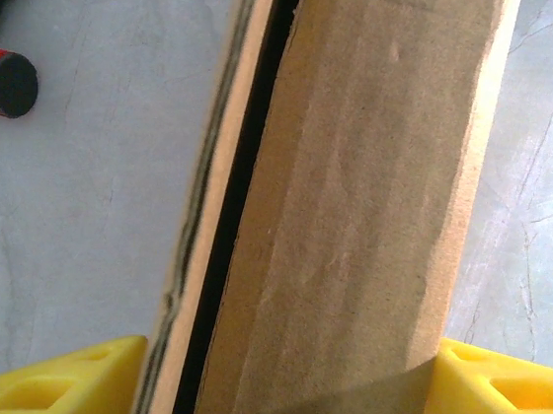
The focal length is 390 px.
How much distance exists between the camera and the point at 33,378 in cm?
7.0

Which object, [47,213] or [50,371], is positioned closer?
[50,371]

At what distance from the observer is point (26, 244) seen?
24.9cm

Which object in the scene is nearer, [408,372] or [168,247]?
[408,372]

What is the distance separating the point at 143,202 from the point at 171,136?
0.149 feet

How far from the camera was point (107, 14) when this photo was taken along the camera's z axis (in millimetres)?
252

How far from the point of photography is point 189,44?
0.249m

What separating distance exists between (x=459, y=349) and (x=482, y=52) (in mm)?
62

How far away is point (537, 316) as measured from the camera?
0.230 metres

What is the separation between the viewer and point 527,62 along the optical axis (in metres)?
0.236

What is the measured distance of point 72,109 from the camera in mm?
251

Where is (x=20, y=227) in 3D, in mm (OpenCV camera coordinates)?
(-167, 13, 250)

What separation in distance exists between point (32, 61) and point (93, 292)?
0.157 m

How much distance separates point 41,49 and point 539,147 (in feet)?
1.057

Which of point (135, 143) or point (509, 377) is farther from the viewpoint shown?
point (135, 143)

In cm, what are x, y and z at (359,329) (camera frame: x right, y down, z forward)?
(1.6, 2.3, 7.3)

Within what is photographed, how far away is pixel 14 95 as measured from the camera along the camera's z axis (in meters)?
0.233
